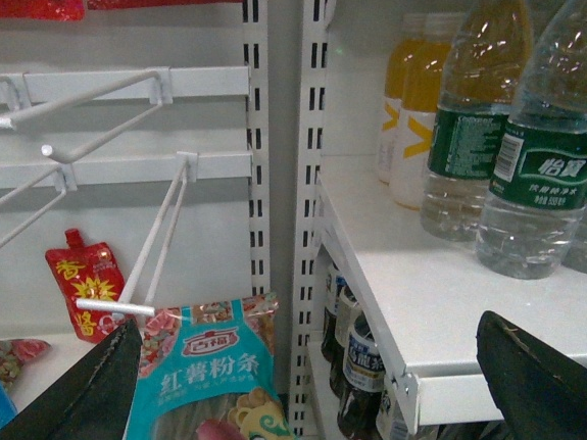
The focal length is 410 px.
* **the teal packet located at 221,401 alignment move from the gripper's centerline:** 65 mm left, 309 mm down.
* **the teal packet located at 221,401 along-axis offset from fingertips:** 230 mm.
